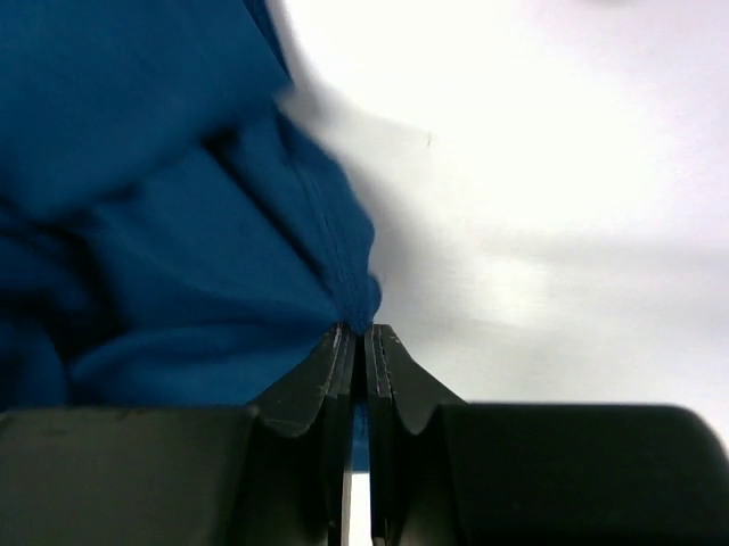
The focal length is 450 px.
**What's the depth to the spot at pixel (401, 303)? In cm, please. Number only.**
22.4

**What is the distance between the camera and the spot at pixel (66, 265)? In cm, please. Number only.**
20.8

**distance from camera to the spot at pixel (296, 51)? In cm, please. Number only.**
19.8

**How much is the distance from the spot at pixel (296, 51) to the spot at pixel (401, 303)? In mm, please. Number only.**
126

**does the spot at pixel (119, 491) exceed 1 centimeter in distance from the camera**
yes

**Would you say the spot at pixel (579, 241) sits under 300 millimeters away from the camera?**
yes

